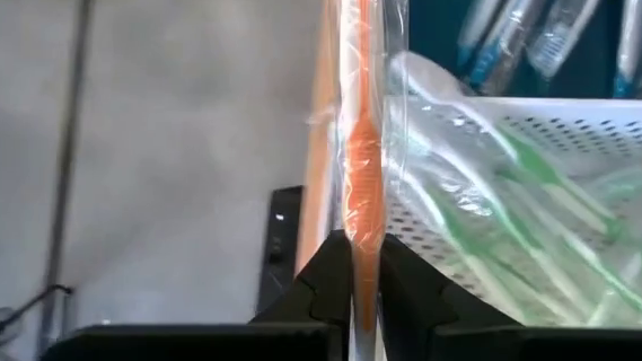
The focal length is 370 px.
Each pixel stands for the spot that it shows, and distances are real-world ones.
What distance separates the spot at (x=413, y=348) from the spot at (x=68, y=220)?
1.72 m
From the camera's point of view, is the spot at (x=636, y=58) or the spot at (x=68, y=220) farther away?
The spot at (x=68, y=220)
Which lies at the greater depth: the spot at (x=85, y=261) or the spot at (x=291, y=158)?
The spot at (x=85, y=261)
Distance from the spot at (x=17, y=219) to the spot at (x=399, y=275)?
1.94 m
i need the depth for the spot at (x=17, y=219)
1.53 m
